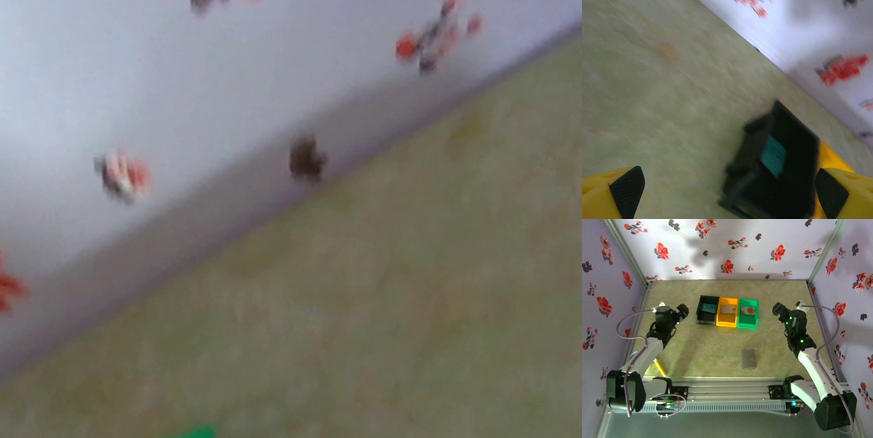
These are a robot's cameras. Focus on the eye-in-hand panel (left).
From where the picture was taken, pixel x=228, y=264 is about 22 in away.
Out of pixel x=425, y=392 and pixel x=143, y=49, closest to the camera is pixel x=425, y=392.
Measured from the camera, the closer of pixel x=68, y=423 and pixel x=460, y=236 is pixel x=460, y=236.
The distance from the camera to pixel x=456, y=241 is 18 in.
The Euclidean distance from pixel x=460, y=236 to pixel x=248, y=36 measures 8 in.
